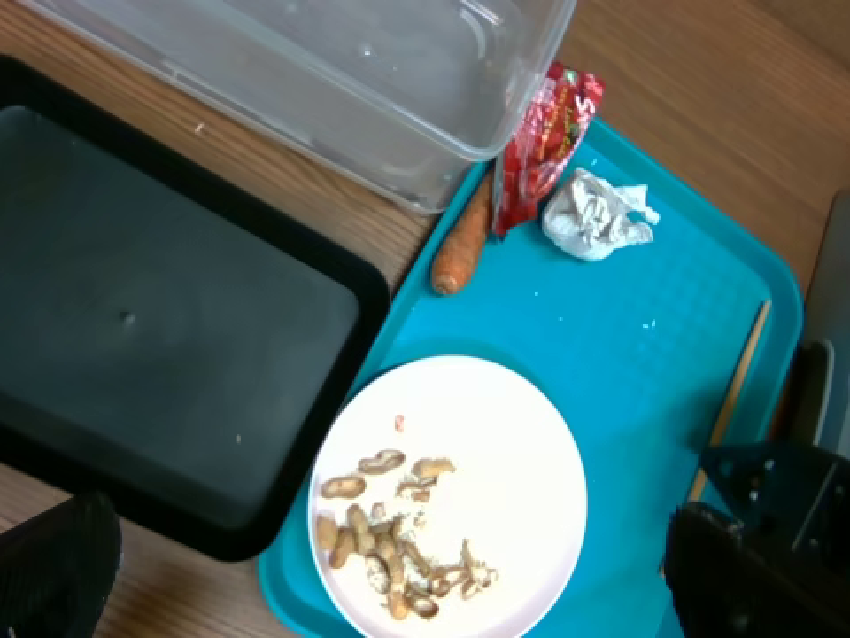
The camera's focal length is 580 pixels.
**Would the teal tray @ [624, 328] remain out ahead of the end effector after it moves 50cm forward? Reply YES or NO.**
NO.

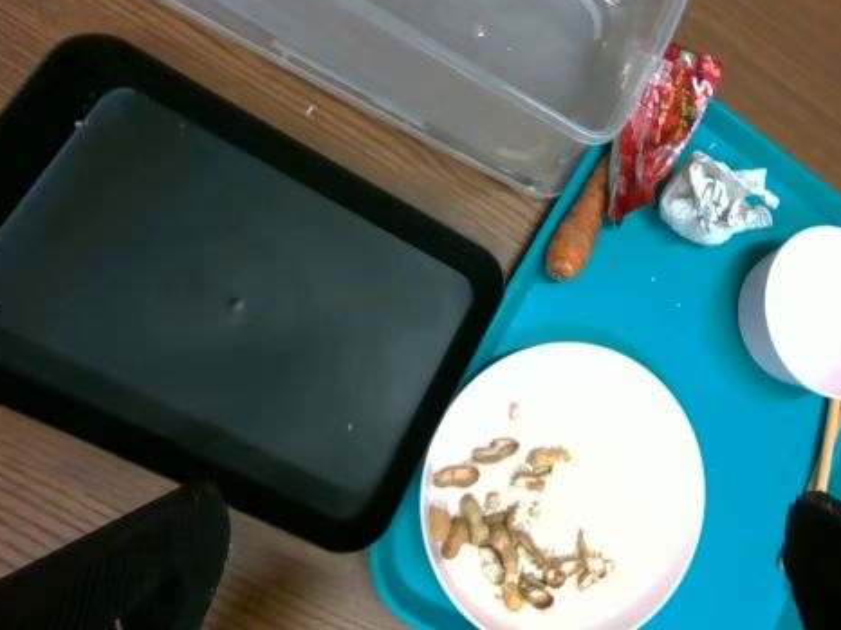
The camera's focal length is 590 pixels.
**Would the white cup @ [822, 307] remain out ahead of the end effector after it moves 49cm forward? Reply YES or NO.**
NO.

